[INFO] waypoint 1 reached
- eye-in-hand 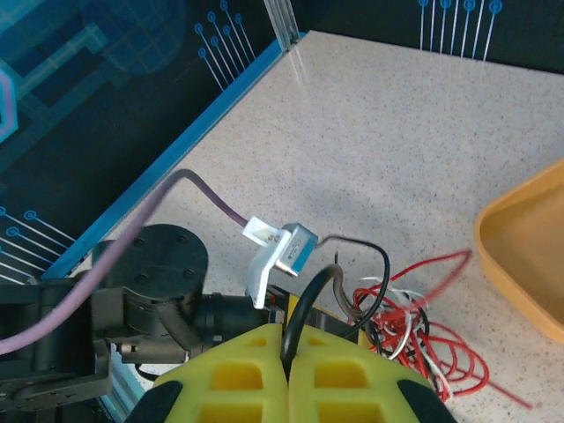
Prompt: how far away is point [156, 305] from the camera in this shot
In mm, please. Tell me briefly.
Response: Depth: 200 mm.

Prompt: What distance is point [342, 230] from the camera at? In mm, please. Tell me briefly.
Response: 475 mm, roughly.

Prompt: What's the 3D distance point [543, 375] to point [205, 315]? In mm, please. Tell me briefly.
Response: The distance is about 325 mm.

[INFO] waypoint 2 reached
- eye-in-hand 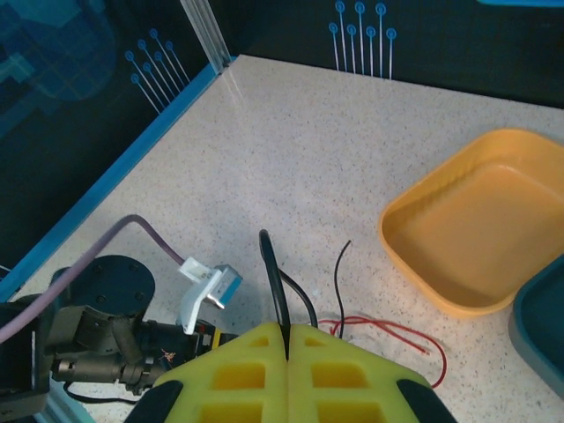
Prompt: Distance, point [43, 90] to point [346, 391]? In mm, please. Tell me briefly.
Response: I'd say 703 mm.

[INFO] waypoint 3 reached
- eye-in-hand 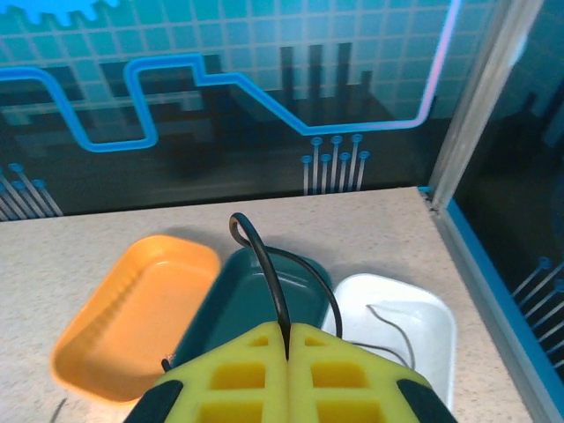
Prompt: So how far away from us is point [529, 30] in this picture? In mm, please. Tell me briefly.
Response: About 457 mm.

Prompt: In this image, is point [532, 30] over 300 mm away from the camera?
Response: Yes

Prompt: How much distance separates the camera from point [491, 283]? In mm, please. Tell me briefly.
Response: Approximately 573 mm.

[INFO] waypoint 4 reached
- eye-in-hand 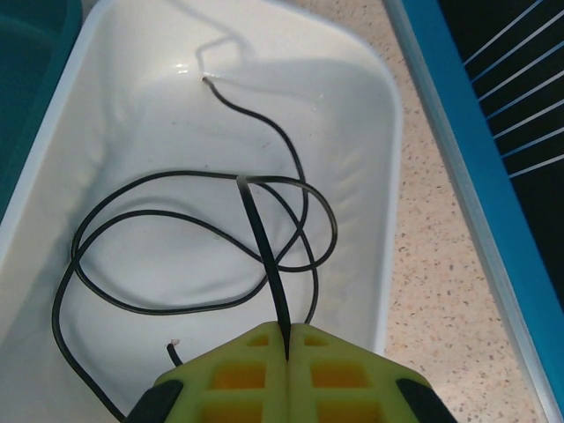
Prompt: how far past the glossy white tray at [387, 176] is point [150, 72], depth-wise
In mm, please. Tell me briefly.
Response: 33 mm behind.

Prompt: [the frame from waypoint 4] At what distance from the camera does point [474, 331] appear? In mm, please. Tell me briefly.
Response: I'd say 242 mm.

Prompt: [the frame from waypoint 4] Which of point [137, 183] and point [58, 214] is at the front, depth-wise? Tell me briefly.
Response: point [58, 214]

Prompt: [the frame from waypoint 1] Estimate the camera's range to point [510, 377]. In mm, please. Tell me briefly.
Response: Depth: 334 mm.

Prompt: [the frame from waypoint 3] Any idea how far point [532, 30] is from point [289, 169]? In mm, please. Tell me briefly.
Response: Approximately 413 mm.

